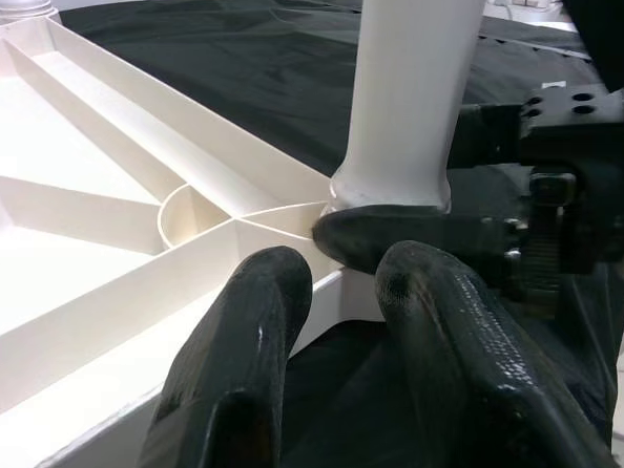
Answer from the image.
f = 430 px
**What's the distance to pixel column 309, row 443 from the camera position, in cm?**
13.4 centimeters

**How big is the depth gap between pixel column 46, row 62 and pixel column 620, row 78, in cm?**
25.6 centimeters

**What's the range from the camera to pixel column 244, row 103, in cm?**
34.5 centimeters

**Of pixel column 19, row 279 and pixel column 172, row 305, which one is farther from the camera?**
pixel column 19, row 279

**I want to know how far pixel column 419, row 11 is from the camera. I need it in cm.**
11.4 centimeters

